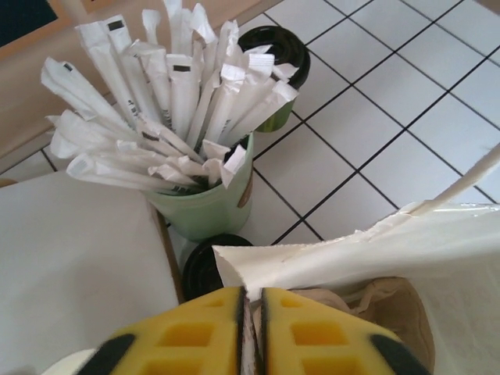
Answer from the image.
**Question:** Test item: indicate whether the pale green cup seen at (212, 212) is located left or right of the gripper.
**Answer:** Left

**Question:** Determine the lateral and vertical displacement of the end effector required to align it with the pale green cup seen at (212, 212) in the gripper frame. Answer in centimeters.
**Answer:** Left: 3.3 cm / down: 6.4 cm

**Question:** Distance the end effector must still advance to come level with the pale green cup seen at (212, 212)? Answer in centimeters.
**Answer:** About 16.0 cm

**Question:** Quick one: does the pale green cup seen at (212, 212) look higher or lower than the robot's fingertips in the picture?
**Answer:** Higher

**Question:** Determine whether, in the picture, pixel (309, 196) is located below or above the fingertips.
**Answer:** Above

